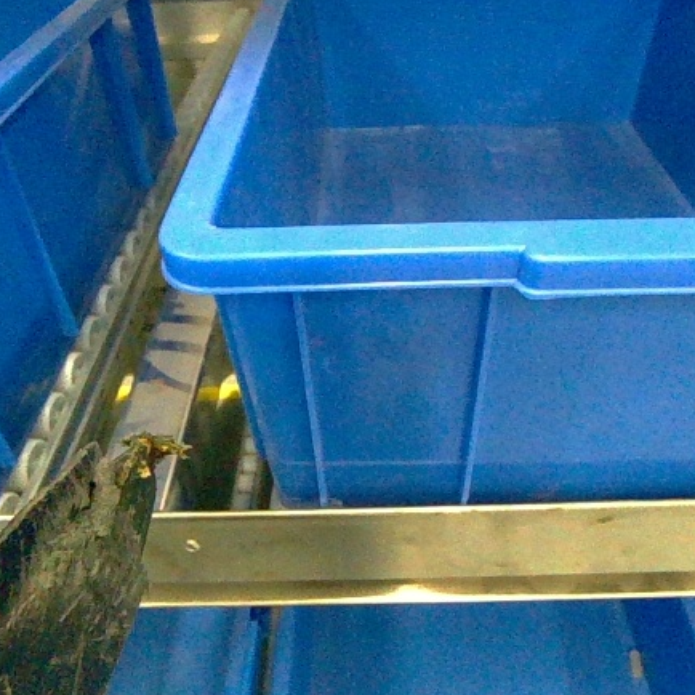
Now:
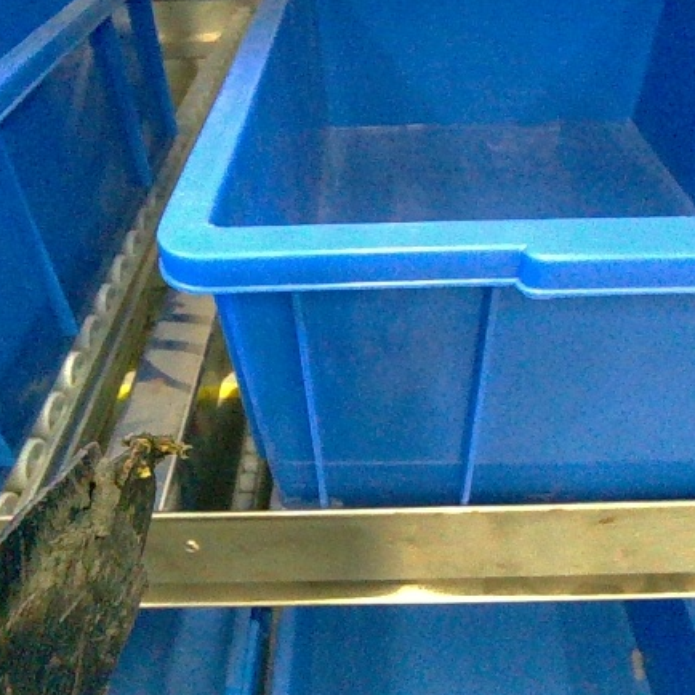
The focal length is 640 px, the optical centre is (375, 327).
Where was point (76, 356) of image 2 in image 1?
[76, 356]
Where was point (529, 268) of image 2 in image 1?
[528, 269]
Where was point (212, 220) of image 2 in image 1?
[213, 221]
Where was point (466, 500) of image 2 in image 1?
[465, 499]
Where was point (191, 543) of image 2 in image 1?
[191, 543]
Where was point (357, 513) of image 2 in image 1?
[357, 512]
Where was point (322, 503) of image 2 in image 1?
[322, 503]
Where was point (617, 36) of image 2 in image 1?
[614, 38]
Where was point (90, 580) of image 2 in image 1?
on the gripper
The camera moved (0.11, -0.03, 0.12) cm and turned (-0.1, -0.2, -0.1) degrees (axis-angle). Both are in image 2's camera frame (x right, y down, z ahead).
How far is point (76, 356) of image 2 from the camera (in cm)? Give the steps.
Same point in image 1: (76, 356)
Lens distortion: small
With the camera's turn undone = (76, 356) rotated by (0.1, 0.2, 0.1) degrees = (79, 354)
Shift in x = 79 - 76 = 3 px, too small to triangulate
Estimated depth ≈ 37.9 cm
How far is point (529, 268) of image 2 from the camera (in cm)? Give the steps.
Same point in image 1: (528, 269)
Lens distortion: small
With the camera's turn undone = (528, 269) rotated by (0.1, 0.2, 0.1) degrees = (530, 268)
Shift in x = 530 - 529 = 1 px, too small to triangulate
Estimated depth ≈ 19.4 cm
